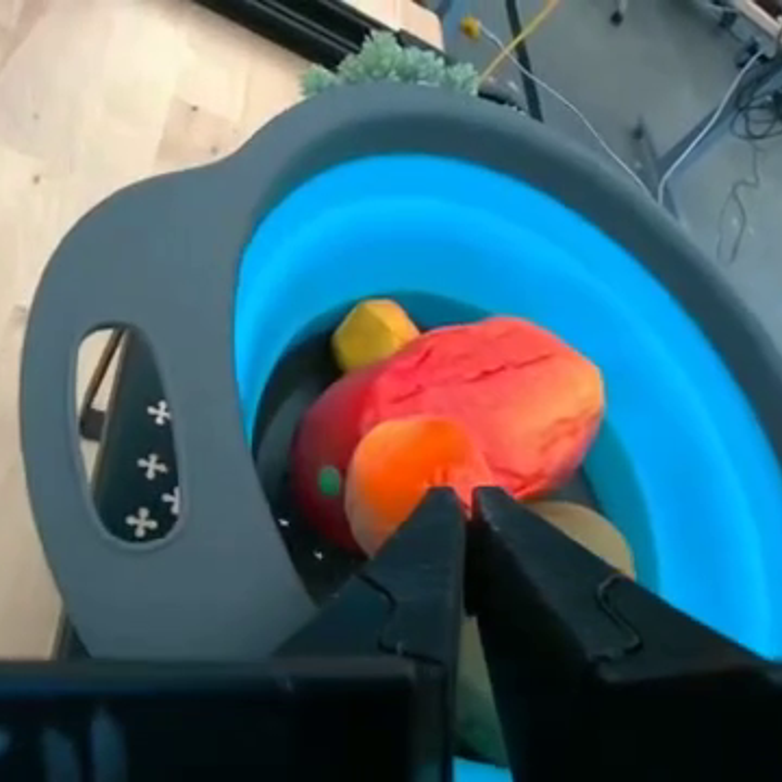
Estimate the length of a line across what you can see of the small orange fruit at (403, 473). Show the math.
Actual size ≈ 2.7 cm
Edge pixels: (343, 507), (468, 437)
Apparent size = √((468 − 343)² + (507 − 437)²) = 143 px
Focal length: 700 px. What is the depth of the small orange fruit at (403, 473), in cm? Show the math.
Depth = focal length × actual size / apparent size = 700 × 2.7 / 143 = 13.2 cm
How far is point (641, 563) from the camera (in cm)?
22.9
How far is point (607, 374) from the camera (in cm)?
24.2
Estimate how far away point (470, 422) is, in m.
0.163
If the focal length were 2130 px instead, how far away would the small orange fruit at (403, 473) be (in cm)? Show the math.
Depth = focal length × actual size / apparent size = 2130 × 2.7 / 143 = 40.2 cm
